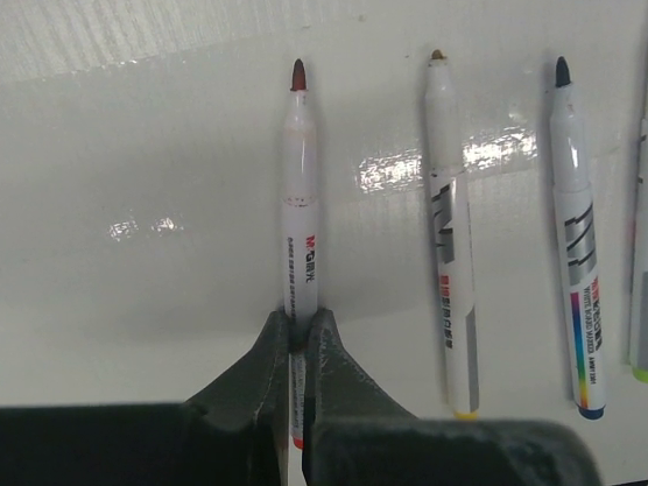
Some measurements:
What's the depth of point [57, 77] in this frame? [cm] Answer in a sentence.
Measured from the camera, point [57, 77] is 10.8 cm away.
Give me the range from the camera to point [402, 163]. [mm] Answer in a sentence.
The camera is separated from point [402, 163] by 124 mm.
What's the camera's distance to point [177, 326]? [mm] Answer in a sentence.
In camera coordinates, point [177, 326] has a depth of 147 mm.
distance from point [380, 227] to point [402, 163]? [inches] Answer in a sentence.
A string stretched from point [380, 227] to point [402, 163] would measure 0.8 in.
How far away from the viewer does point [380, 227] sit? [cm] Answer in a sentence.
The range from the camera to point [380, 227] is 13.3 cm.
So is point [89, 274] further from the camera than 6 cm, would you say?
Yes.
